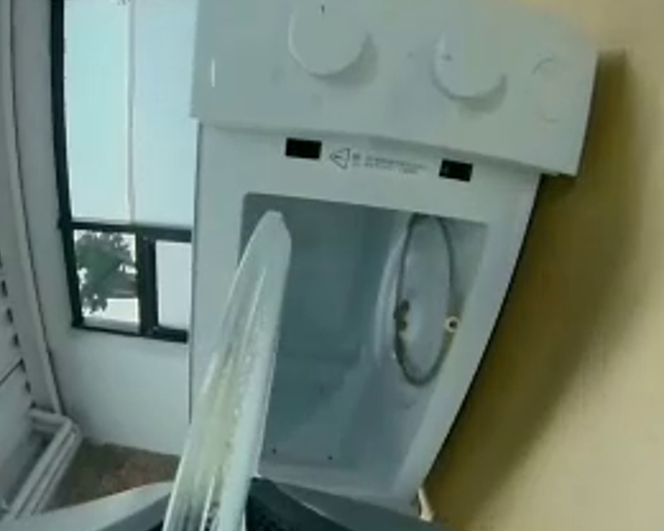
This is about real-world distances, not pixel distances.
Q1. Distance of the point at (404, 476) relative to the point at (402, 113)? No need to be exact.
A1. 316 millimetres

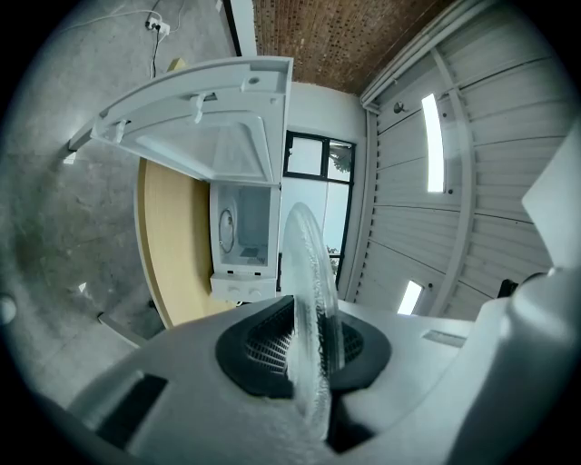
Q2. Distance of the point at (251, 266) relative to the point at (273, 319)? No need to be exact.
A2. 417 millimetres

